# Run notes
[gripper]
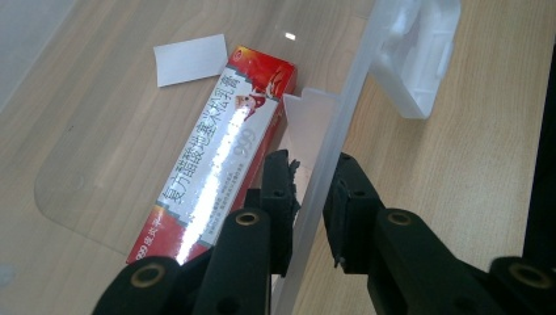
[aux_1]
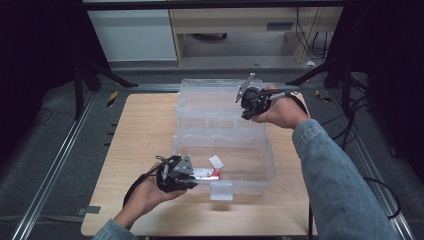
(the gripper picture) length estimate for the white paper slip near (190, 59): 0.052 m
